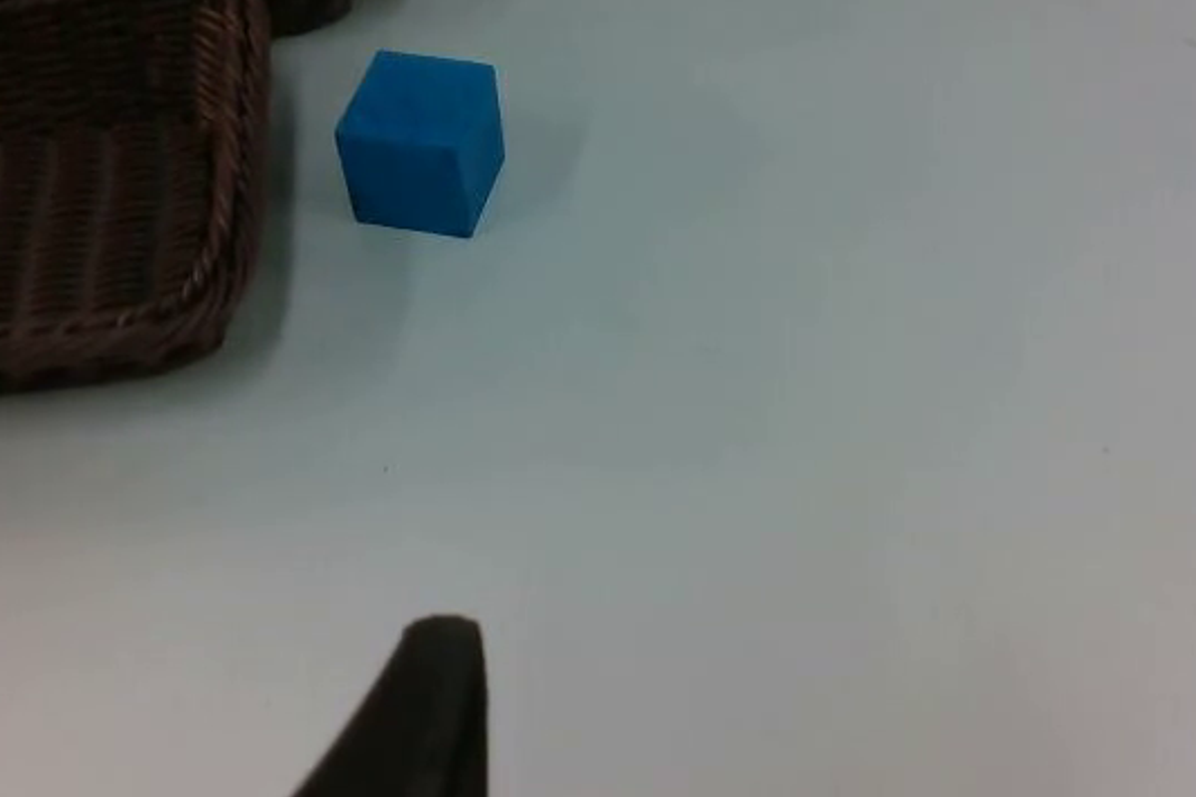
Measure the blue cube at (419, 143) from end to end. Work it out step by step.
True size ≈ 6.8 cm
Edge pixels: (407, 230), (432, 57)
Size in the image = sqrt((432 - 407)^2 + (230 - 57)^2) = 175 px
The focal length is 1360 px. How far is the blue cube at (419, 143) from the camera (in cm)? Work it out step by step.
Distance from the camera = focal length * true size / size in the image = 1360 * 6.8 / 175 = 52.8 cm
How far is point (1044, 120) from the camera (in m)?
0.558
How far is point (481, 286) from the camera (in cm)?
52.2
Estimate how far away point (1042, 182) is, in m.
0.535
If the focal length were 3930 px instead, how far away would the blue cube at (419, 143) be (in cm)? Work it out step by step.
Distance from the camera = focal length * true size / size in the image = 3930 * 6.8 / 175 = 152.7 cm
